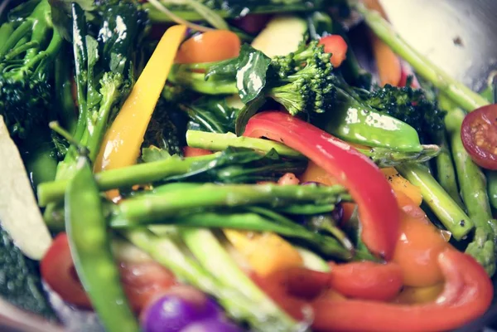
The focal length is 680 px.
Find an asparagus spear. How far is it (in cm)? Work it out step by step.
Pixel: (283, 150)
Endpoints: (186, 138), (435, 155)
Size in the image = √((435 − 186)² + (155 − 138)²) = 250 px
Actual size ≈ 11.9 cm
Distance = focal length × actual size ÷ size in the image = 680 × 11.9 ÷ 250 = 32.4 cm
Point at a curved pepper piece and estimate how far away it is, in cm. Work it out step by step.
Pixel: (343, 171)
Endpoints: (267, 111), (398, 229)
Size in the image = √((398 − 267)² + (229 − 111)²) = 176 px
Actual size ≈ 7.7 cm
Distance = focal length × actual size ÷ size in the image = 680 × 7.7 ÷ 176 = 29.8 cm
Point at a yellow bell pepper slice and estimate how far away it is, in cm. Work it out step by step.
Pixel: (140, 106)
Endpoints: (98, 171), (180, 25)
Size in the image = √((180 − 98)² + (171 − 25)²) = 167 px
Actual size ≈ 8.1 cm
Distance = focal length × actual size ÷ size in the image = 680 × 8.1 ÷ 167 = 33.0 cm
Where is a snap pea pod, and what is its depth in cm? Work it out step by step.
Pixel: (369, 126)
Endpoints: (328, 112), (422, 146)
Size in the image = √((422 − 328)² + (146 − 112)²) = 100 px
Actual size ≈ 4.9 cm
Distance = focal length × actual size ÷ size in the image = 680 × 4.9 ÷ 100 = 33.3 cm
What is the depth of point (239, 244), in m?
0.279
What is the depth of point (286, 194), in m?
0.286
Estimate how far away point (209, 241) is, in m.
0.277
